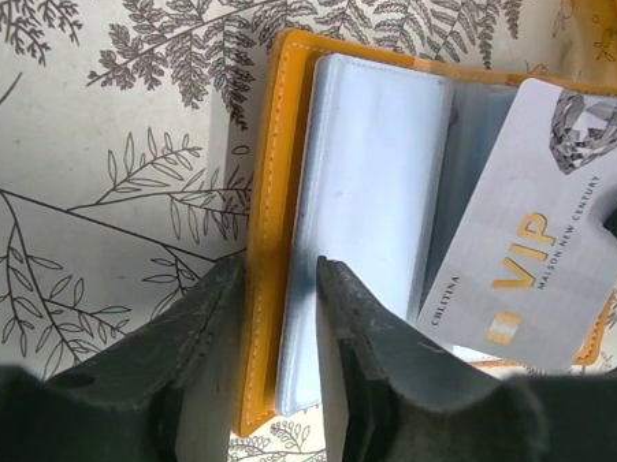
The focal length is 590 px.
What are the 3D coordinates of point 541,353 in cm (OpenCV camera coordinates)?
(7.5, 3.9, 19.4)

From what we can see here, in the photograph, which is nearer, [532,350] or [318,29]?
[318,29]

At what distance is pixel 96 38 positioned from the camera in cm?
11.6

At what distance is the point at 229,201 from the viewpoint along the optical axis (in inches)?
5.79

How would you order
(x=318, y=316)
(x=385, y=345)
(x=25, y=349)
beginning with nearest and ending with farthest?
(x=385, y=345) < (x=25, y=349) < (x=318, y=316)

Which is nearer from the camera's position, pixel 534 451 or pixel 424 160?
pixel 534 451

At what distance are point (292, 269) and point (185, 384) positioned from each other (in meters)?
0.079

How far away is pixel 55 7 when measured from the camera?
110 millimetres

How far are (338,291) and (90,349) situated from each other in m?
0.059

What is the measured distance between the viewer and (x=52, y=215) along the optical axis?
120mm

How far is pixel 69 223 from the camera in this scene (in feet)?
0.401

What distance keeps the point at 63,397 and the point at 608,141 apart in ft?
0.552

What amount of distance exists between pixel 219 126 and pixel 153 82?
0.065 ft

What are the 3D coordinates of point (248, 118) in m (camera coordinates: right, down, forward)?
(-0.015, -0.028, 0.145)

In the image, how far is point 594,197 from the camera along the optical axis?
175 mm

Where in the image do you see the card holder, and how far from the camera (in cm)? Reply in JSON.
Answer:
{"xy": [363, 193], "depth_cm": 15.6}

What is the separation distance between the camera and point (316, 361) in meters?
0.160

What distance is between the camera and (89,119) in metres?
0.120
